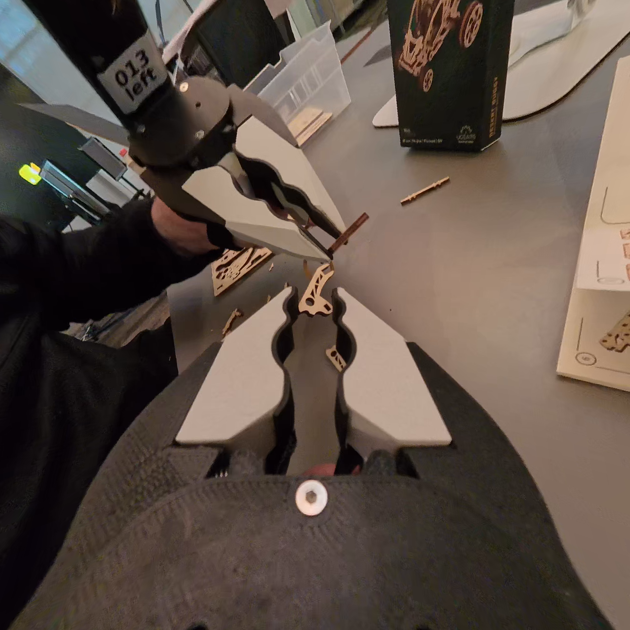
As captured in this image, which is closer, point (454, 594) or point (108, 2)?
point (454, 594)

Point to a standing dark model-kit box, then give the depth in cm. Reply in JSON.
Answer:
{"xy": [450, 68], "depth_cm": 19.8}

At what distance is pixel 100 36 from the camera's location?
0.424 ft

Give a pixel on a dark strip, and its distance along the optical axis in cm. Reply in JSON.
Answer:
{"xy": [351, 232], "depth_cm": 13.8}

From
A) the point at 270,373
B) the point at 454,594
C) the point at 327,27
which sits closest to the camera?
the point at 454,594

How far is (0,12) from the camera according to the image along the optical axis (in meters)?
2.92

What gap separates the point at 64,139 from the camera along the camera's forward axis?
2.64 metres

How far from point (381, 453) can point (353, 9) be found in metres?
5.97

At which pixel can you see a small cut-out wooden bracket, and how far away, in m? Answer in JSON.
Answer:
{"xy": [315, 296], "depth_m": 0.136}

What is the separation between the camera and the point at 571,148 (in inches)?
7.06

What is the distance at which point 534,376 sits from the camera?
0.13m

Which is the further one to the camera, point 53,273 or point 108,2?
point 53,273

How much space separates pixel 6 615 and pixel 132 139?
0.900 feet

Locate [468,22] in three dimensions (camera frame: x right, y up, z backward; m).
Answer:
(0.101, 0.192, -0.174)

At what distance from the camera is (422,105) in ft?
0.77

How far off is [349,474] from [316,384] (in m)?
0.06

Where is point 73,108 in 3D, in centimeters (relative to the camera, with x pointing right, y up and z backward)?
(-80.6, 68.7, -88.1)

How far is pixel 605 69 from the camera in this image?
199 mm

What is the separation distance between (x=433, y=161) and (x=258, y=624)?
31.1cm

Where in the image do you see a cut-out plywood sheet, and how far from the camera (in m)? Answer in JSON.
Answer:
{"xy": [235, 272], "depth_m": 0.348}

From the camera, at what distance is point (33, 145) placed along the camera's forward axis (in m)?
2.55
